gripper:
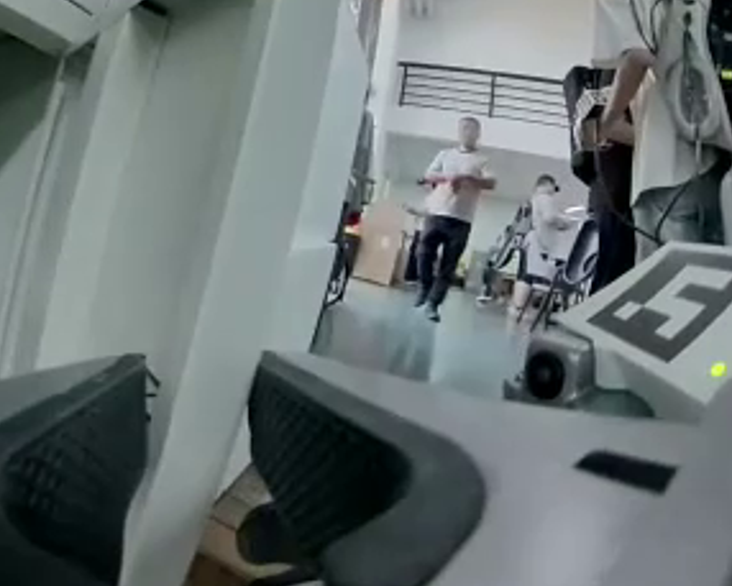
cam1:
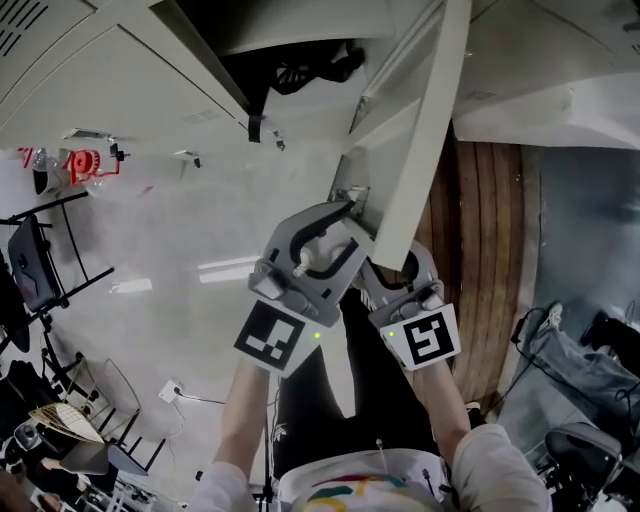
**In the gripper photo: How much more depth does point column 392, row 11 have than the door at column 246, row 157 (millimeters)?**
4897 millimeters

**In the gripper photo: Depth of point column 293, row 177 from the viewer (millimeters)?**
101 millimeters

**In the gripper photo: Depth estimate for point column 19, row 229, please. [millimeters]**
210 millimeters

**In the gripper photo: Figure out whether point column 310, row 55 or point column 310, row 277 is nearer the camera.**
Point column 310, row 55

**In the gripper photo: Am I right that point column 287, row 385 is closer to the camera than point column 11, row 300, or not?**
Yep

